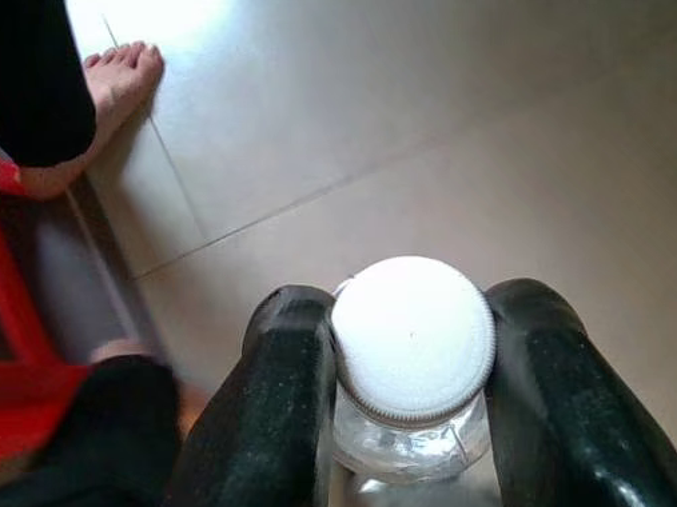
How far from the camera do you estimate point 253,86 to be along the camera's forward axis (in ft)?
2.339

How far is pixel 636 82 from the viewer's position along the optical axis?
2.544 ft

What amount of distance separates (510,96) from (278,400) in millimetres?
773

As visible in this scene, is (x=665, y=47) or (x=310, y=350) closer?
(x=310, y=350)

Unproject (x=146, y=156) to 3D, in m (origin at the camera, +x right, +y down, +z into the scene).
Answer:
(-0.236, -0.118, 0.692)

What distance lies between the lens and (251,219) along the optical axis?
682 millimetres

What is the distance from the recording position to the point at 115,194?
0.681m

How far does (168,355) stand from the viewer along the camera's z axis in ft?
2.126

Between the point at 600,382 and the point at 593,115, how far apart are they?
0.804m

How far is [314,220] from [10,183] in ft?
1.115

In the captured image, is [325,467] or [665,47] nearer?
[325,467]

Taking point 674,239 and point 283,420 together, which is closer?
point 283,420

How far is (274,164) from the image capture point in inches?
27.34

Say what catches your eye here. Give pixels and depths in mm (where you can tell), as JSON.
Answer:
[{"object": "clear bottle", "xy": [411, 426]}, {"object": "white cap", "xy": [414, 336], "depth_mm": 87}]

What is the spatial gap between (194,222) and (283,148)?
14.4cm

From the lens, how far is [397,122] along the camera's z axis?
71.8 centimetres

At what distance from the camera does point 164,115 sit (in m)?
0.702

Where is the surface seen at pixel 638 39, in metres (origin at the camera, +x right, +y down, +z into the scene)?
(0.440, -0.314, 0.786)
